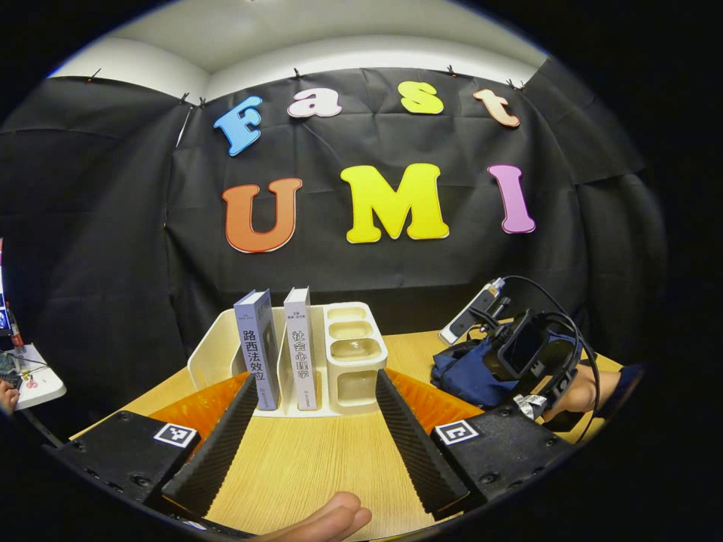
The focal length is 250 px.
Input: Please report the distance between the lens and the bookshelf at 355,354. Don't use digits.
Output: Four hundred one millimetres.
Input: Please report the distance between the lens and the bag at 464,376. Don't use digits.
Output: Four hundred one millimetres.
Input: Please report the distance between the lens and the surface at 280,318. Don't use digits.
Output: Five hundred five millimetres.
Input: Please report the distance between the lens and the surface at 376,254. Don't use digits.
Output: Seven hundred sixty-six millimetres.
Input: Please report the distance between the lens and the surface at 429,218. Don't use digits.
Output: Seven hundred fifty-one millimetres.
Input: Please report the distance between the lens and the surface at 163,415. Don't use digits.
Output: Fifty-seven millimetres.
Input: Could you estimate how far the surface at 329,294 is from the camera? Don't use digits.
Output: Seven hundred fifty-nine millimetres.
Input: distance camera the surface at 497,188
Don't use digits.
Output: Seven hundred seven millimetres.
